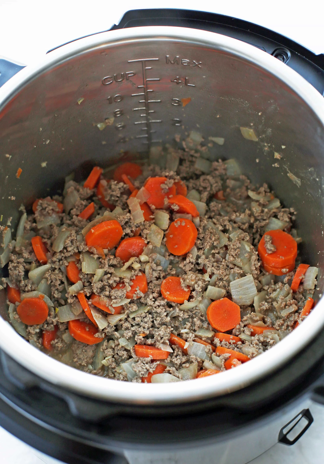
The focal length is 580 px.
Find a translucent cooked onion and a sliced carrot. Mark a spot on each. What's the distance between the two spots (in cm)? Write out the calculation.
Translucent cooked onion: at (243, 290), depth: about 40.1 cm
Sliced carrot: at (181, 236), depth: about 41.8 cm
Offset across the image: about 5.6 cm
Depth offset = 41.8 - 40.1 = 1.7 cm
Total distance = sqrt(offset across the image^2 + depth offset^2) = sqrt(5.6^2 + 1.7^2) = 5.9 cm
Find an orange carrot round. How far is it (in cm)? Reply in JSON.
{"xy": [281, 250], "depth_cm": 40.9}
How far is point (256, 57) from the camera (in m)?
0.363
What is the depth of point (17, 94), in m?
0.359
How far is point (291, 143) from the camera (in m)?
0.389
